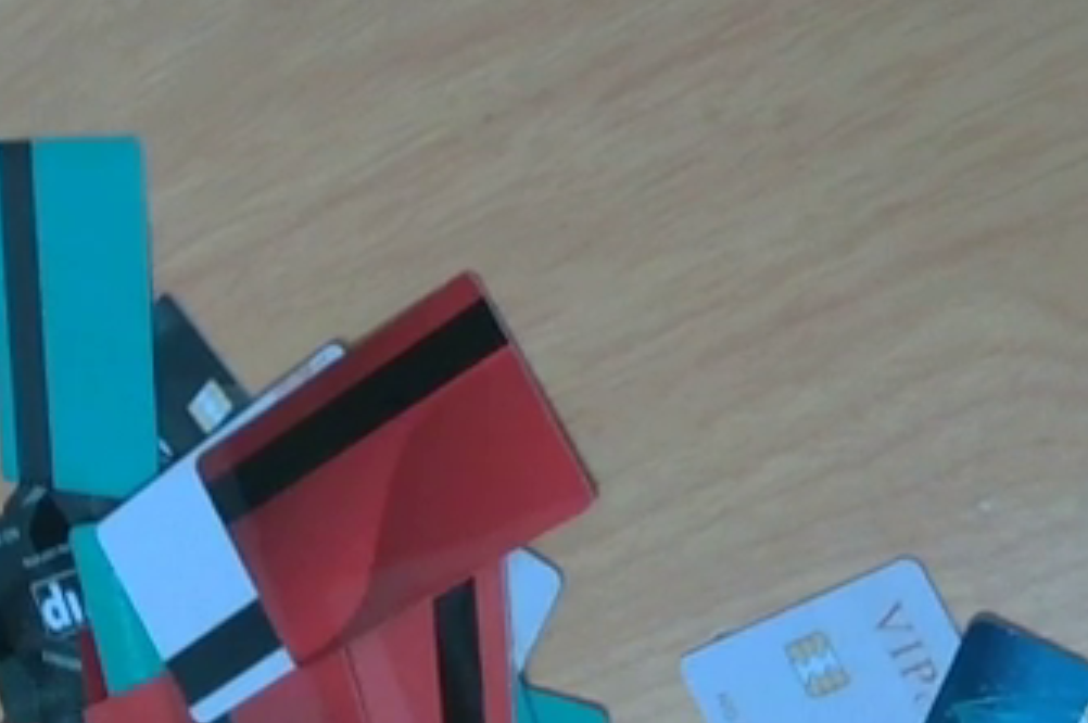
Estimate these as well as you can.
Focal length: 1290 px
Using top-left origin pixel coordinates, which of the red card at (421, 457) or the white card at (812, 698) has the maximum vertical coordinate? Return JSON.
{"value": "the white card"}

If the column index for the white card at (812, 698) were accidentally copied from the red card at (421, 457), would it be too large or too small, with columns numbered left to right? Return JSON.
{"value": "too small"}

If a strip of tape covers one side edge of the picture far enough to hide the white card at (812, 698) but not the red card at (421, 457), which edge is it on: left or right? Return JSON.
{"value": "right"}

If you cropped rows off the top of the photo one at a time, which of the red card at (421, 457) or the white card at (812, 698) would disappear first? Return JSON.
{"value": "the red card"}

